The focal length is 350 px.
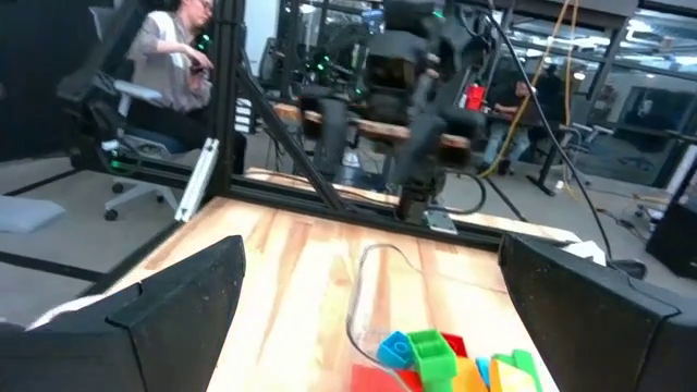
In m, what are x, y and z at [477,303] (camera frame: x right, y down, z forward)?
(0.183, 0.151, 0.491)

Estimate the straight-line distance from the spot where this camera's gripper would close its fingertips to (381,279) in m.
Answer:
0.412

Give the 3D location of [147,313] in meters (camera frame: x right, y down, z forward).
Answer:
(-0.035, 0.021, 0.062)

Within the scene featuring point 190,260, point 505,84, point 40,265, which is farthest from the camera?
point 505,84

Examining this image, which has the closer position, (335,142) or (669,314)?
(669,314)

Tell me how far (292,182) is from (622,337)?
0.717 metres

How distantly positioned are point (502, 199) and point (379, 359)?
132.87 inches

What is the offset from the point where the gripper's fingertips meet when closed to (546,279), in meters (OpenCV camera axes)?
(0.038, 0.002, -0.023)

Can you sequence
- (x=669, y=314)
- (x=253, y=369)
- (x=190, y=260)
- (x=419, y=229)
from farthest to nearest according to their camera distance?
1. (x=419, y=229)
2. (x=253, y=369)
3. (x=190, y=260)
4. (x=669, y=314)

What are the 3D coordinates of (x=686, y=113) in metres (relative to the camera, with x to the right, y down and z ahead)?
(4.110, -0.973, 4.237)

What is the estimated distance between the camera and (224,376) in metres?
0.319

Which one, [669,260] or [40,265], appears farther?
[669,260]

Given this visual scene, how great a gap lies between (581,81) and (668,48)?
94.6 cm

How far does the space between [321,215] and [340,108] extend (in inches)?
12.97

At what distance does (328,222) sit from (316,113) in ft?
1.004

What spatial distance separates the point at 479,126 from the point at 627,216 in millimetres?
4287

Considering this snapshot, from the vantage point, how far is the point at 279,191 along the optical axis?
27.28 inches

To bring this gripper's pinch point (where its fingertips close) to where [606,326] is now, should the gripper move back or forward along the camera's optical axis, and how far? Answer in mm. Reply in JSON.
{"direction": "back", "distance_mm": 40}

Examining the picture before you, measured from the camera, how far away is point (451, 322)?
44.5 centimetres

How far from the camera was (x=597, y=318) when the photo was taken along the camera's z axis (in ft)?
0.233

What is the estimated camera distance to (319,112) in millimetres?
354

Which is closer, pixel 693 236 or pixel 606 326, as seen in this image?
pixel 606 326

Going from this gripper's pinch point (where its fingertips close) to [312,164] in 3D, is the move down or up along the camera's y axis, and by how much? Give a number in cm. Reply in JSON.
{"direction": "up", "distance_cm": 7.1}

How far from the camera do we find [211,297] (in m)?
0.084

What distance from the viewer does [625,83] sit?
4225 millimetres

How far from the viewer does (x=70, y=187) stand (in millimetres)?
2367

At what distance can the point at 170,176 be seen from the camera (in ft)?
2.178
